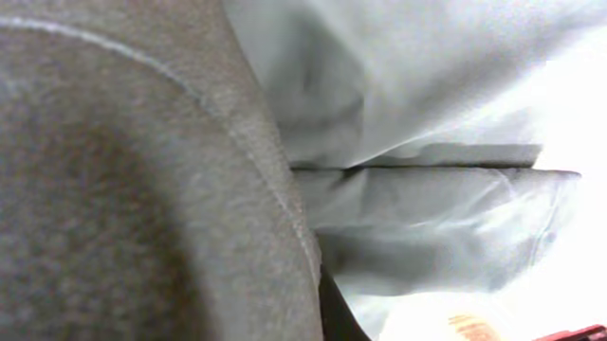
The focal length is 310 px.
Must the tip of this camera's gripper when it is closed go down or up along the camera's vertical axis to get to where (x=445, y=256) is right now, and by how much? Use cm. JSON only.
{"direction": "down", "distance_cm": 3.2}

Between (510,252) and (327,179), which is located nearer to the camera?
(327,179)

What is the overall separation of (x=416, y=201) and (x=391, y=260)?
4.8 cm

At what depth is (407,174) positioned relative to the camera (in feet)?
0.720

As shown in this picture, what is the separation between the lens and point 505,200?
9.21 inches

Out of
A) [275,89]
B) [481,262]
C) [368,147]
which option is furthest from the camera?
[481,262]

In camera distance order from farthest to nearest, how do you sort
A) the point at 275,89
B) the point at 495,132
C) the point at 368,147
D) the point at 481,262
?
the point at 481,262 > the point at 495,132 > the point at 368,147 > the point at 275,89

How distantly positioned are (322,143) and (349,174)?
0.100 feet

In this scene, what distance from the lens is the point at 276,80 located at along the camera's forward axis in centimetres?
17.5

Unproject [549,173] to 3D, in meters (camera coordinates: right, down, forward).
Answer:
(0.194, 0.002, 0.240)

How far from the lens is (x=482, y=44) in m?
0.189

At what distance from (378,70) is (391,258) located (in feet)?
0.438

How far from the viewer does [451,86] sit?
0.198 metres

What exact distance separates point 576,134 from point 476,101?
0.323 ft

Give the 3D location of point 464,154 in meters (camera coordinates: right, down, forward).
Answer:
(0.118, -0.012, 0.226)

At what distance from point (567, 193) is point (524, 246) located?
0.179 ft

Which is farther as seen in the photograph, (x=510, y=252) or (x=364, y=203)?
(x=510, y=252)

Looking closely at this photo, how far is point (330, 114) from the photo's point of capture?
187 millimetres

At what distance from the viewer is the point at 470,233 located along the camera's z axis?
0.234m

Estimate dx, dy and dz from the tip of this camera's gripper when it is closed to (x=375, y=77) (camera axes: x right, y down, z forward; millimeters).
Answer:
(43, -90, 87)

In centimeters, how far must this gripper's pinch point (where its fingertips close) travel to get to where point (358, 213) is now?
12.3

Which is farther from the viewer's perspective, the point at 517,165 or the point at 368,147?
the point at 517,165

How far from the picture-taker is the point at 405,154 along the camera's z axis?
213 mm

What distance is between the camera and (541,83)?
0.209 metres

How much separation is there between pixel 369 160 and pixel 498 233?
127 mm

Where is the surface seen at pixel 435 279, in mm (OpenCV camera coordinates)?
(105, 86, 243)

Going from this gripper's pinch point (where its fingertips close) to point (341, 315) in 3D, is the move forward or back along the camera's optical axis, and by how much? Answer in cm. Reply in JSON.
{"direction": "back", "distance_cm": 3.2}
